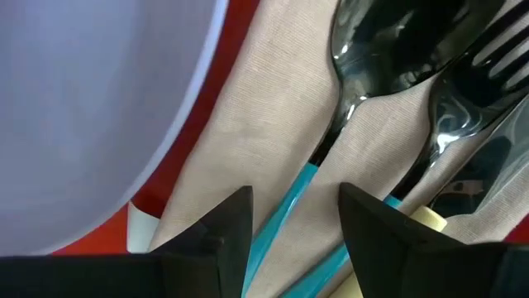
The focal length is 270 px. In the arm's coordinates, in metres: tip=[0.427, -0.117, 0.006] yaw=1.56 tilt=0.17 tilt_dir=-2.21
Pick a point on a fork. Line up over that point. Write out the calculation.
Fork: at (471, 74)
Spot straight below the gripper: (296, 195)
Offset right in the image ≈ 0.054 m
Offset up in the image ≈ 0.048 m
Image right, in the arm's axes = (cos(yaw), sin(yaw)) = (cos(1.56), sin(1.56)) = (0.011, 1.000)
Image up, in the arm's axes = (-sin(yaw), cos(yaw)) = (-1.000, 0.011)
Move = offset right * image right + offset up * image up = 0.054 * (0.011, 1.000) + 0.048 * (-1.000, 0.011) = (-0.047, 0.055) m
New position = tip + move = (0.427, -0.117) + (-0.047, 0.055) = (0.380, -0.062) m
Distance to move = sqrt((-0.047)^2 + 0.055^2) = 0.072 m
Lined up to begin with (within 0.02 m)? 0.072 >= 0.02, so no
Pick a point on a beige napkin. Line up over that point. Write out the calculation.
Beige napkin: at (247, 141)
Spot straight below the gripper: (296, 195)
Offset right in the image ≈ -0.017 m
Offset up in the image ≈ 0.024 m
Image right, in the arm's axes = (cos(yaw), sin(yaw)) = (cos(1.56), sin(1.56)) = (0.011, 1.000)
Image up, in the arm's axes = (-sin(yaw), cos(yaw)) = (-1.000, 0.011)
Move = offset right * image right + offset up * image up = -0.017 * (0.011, 1.000) + 0.024 * (-1.000, 0.011) = (-0.024, -0.017) m
New position = tip + move = (0.427, -0.117) + (-0.024, -0.017) = (0.403, -0.134) m
Distance to move = sqrt((-0.024)^2 + (-0.017)^2) = 0.029 m
Lined up to begin with (within 0.02 m)? 0.029 >= 0.02, so no
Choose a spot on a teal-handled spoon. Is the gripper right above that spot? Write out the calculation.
Teal-handled spoon: at (364, 50)
Spot straight below the gripper: (296, 195)
Offset right in the image ≈ 0.020 m
Offset up in the image ≈ 0.055 m
Image right, in the arm's axes = (cos(yaw), sin(yaw)) = (cos(1.56), sin(1.56)) = (0.011, 1.000)
Image up, in the arm's axes = (-sin(yaw), cos(yaw)) = (-1.000, 0.011)
Move = offset right * image right + offset up * image up = 0.020 * (0.011, 1.000) + 0.055 * (-1.000, 0.011) = (-0.055, 0.021) m
New position = tip + move = (0.427, -0.117) + (-0.055, 0.021) = (0.372, -0.096) m
Distance to move = sqrt((-0.055)^2 + 0.021^2) = 0.059 m
Lined up (within 0.02 m)? 0.059 >= 0.02, so no
